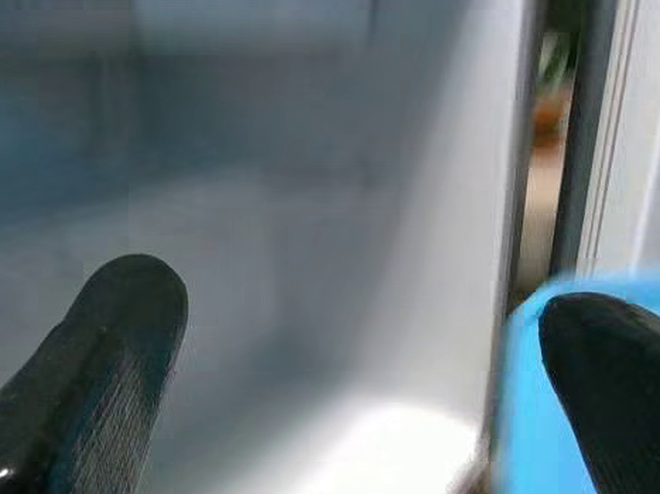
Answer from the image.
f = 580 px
**Question:** Can you tell if the surface at <267, 311> is more than 35 inches away from the camera? Return a boolean.
**Answer:** False

**Question:** How far off is the surface at <622, 342> from whoever took this picture?
**Answer:** ~3 inches

**Question:** Need the farther of the surface at <451, 335> and the surface at <144, 336> from the camera.
**Answer:** The surface at <451, 335>

**Question:** How far into the scene is the surface at <113, 418>, counting from the camera?
**Answer:** ~3 inches

**Question:** depth from camera for the surface at <556, 274>
**Answer:** ~15 inches

**Question:** What's the distance from my viewpoint to the surface at <250, 263>?
**Answer:** ~18 inches

